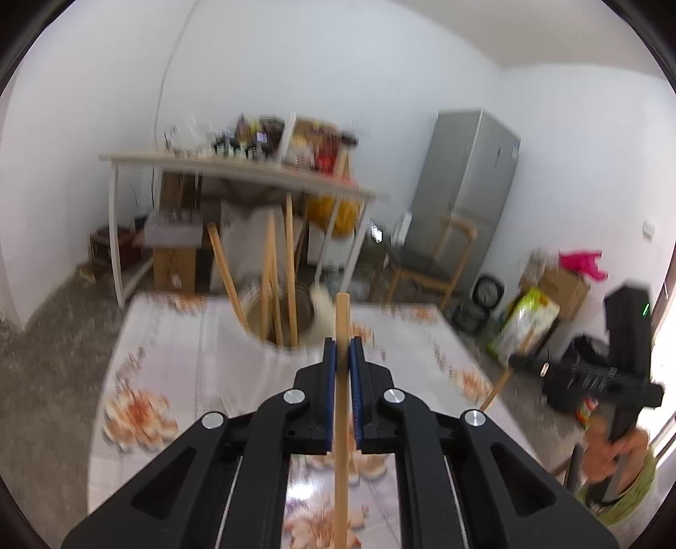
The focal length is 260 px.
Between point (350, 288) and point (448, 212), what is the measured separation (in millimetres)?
985

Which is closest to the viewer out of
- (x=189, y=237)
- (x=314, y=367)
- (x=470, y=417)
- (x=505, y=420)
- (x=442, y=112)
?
(x=470, y=417)

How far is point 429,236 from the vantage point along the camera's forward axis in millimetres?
2051

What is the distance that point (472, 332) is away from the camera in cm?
163.7

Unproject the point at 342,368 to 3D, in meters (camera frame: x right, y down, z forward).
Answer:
(0.002, 0.039, 0.117)

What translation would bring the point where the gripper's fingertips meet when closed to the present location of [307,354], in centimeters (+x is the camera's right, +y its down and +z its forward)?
(-2.5, 2.2, 7.6)

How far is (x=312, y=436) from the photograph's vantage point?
66 mm

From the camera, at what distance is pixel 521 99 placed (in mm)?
1615

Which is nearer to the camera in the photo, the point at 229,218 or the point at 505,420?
the point at 505,420

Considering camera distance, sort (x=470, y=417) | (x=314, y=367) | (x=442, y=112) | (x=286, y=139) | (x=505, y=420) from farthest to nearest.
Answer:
(x=442, y=112) → (x=286, y=139) → (x=505, y=420) → (x=314, y=367) → (x=470, y=417)

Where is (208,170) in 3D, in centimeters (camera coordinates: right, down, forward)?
(-47.0, -41.0, 78.8)

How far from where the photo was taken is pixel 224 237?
3.885ft

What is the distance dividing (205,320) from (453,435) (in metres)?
0.45

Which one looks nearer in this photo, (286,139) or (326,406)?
(326,406)

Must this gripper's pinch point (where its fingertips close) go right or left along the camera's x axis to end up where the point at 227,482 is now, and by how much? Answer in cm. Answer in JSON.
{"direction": "left", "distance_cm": 3.3}

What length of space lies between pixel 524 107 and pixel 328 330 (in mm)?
2912

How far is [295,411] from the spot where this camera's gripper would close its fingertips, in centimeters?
5.9

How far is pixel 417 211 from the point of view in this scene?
2249 millimetres

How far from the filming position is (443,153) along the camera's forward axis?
190.2 cm

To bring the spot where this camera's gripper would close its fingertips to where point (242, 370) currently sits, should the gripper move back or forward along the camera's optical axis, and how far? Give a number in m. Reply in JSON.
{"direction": "forward", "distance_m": 0.066}

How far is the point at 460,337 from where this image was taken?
1.60 metres

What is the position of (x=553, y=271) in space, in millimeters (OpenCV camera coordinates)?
(1407, -85, 1267)

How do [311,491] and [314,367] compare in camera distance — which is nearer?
[314,367]

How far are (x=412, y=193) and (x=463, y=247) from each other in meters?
0.72

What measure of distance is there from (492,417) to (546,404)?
1391 mm

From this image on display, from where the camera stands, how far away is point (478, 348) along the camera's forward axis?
153.1cm

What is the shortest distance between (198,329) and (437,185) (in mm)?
2130
